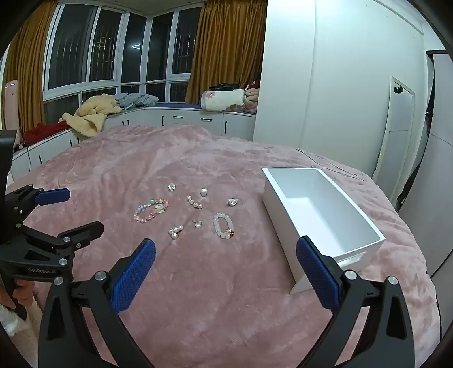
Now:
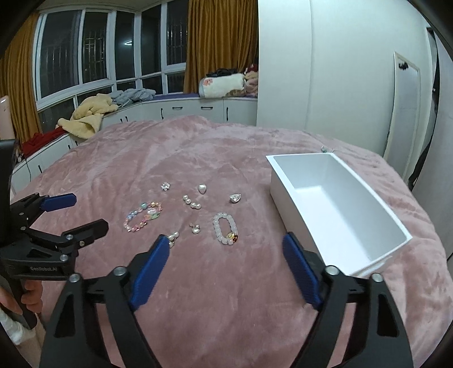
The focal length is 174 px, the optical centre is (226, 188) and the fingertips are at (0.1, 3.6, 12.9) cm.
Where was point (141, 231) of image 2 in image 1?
[149, 222]
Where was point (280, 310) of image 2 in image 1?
[269, 294]
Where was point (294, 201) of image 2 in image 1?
[285, 208]
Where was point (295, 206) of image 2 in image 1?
[287, 212]
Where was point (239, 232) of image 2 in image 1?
[235, 229]
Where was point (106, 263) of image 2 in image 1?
[116, 247]
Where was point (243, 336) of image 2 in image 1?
[237, 315]
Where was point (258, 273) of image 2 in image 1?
[251, 263]
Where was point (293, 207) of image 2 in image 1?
[284, 213]
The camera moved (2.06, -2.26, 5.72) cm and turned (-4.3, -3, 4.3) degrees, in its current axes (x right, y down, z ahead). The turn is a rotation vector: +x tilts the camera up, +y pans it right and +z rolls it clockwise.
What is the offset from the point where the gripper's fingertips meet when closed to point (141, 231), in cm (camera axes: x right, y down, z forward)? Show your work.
Match in image 1: (149, 222)
Lens distortion: too large to triangulate
Depth by eye ~ 29.3 cm
Right of the camera ~ -16.0 cm
Down from the camera ~ 8.1 cm
From the fingertips = (right, down, depth) - fingertips = (-16.0, 8.1, 29.3) - (0.1, 3.6, 12.9) = (-16.1, 4.5, 16.4) cm
Would closing now pinch that exact spot? no
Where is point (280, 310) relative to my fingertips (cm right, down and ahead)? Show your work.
Match in image 1: (269, 294)
Lens distortion: too large to triangulate
Depth by eye ~ 19.3 cm
Right of the camera ~ 7.7 cm
Down from the camera ~ 17.4 cm
From the fingertips = (right, down, depth) - fingertips = (7.7, 17.4, 19.3) - (0.1, 3.6, 12.9) = (7.6, 13.8, 6.4) cm
Would closing now pinch that exact spot? no
